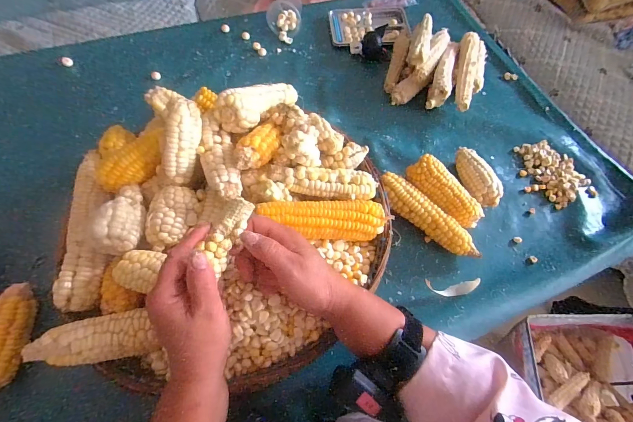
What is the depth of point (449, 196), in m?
0.439
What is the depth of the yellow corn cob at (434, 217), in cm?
44.5
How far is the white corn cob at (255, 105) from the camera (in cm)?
40.9
